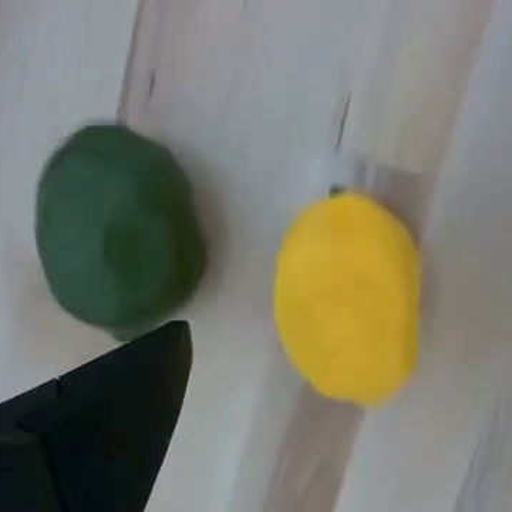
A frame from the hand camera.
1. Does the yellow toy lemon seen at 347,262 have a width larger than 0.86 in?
Yes
